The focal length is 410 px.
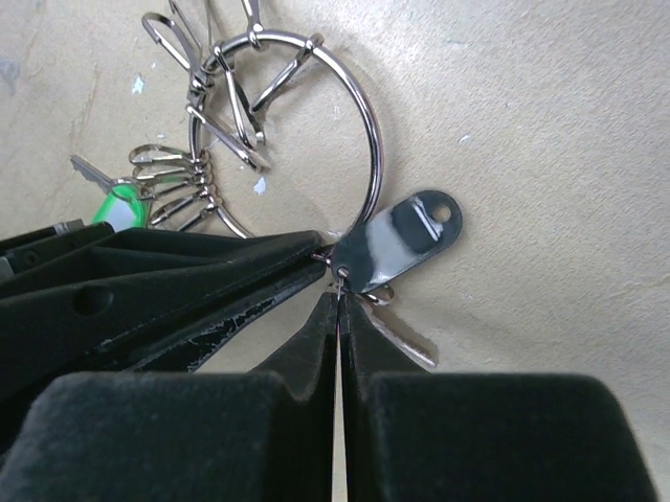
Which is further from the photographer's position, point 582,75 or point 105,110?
point 105,110

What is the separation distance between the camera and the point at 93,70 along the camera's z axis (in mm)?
183

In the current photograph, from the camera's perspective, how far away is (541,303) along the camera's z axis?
140 millimetres

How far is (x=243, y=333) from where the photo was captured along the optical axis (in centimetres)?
19.7

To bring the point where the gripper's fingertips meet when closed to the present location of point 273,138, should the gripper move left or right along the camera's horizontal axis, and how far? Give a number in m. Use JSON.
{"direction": "left", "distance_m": 0.025}

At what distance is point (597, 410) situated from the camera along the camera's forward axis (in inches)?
1.27

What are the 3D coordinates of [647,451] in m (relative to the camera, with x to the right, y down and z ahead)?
(0.107, 0.068, 0.142)

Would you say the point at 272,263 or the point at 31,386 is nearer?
the point at 31,386

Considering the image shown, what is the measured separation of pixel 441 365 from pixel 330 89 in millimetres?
113

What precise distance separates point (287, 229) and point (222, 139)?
4.4cm

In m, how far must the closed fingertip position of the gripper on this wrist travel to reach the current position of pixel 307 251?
0.022

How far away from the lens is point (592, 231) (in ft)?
0.420

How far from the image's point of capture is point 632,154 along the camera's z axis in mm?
118

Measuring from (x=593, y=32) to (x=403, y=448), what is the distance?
13.0 centimetres

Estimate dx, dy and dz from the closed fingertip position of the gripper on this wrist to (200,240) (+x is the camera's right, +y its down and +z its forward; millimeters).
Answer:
(-54, -22, 10)

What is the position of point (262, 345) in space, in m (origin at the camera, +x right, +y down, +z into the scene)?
(-0.038, 0.042, 0.195)

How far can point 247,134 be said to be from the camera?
162 mm

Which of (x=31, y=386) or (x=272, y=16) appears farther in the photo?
(x=272, y=16)

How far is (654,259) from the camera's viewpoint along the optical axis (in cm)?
12.4

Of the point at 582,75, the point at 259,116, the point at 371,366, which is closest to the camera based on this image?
the point at 371,366

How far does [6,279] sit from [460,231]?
0.136 metres

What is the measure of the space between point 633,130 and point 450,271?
0.227ft

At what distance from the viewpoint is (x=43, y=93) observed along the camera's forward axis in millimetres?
199

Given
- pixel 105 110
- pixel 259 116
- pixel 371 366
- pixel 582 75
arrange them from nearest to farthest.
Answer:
1. pixel 371 366
2. pixel 582 75
3. pixel 259 116
4. pixel 105 110

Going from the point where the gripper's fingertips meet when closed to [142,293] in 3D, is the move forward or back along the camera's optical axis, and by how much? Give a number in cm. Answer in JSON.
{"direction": "back", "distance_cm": 3.4}

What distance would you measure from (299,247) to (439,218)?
0.051m

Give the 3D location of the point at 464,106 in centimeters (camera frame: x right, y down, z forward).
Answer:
(3.9, -4.8, 13.1)
